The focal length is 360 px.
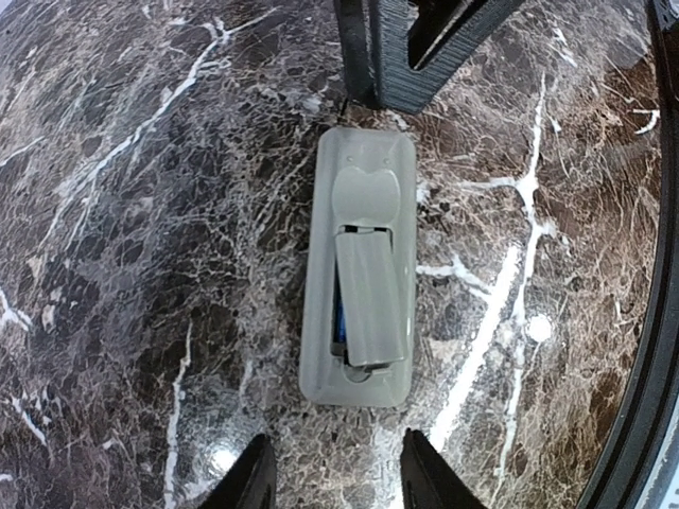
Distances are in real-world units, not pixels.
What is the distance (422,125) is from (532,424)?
17.5 centimetres

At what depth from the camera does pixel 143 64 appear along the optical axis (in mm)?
209

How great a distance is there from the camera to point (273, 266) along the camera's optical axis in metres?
0.177

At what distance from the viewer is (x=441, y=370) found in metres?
0.165

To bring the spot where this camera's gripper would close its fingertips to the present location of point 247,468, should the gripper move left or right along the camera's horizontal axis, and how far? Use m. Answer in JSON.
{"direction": "left", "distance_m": 0.021}

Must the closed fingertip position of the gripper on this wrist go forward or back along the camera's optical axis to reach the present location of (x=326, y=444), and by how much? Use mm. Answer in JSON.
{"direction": "forward", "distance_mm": 65}

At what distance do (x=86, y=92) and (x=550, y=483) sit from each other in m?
0.390

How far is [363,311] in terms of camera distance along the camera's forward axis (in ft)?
0.483

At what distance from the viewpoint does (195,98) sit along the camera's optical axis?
0.200 meters

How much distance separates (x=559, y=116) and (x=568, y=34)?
0.102m

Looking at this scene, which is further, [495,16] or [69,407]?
[69,407]

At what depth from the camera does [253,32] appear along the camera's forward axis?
21.2 cm

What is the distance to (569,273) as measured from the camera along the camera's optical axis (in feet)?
0.574

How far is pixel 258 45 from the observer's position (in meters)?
0.209

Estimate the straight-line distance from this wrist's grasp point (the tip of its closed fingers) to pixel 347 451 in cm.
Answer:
7.5

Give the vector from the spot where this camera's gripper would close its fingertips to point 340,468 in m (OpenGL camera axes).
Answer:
(0.002, -0.048, -0.062)

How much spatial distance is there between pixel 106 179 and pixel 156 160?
36 mm

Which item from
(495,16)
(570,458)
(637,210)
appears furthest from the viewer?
(637,210)

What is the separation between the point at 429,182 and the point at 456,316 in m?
0.071

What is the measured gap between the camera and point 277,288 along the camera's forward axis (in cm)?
17.4

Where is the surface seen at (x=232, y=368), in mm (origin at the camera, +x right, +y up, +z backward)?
(-47, -54, -166)

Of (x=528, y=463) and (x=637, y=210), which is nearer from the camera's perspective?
(x=528, y=463)

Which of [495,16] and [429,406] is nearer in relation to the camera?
[495,16]

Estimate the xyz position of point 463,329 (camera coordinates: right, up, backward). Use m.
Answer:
(0.065, -0.036, -0.169)

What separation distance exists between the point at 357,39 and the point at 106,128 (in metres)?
0.169

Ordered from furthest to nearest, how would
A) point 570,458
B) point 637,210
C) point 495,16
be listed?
point 637,210 > point 570,458 > point 495,16

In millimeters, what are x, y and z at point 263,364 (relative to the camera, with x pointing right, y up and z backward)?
(-32, -51, -166)
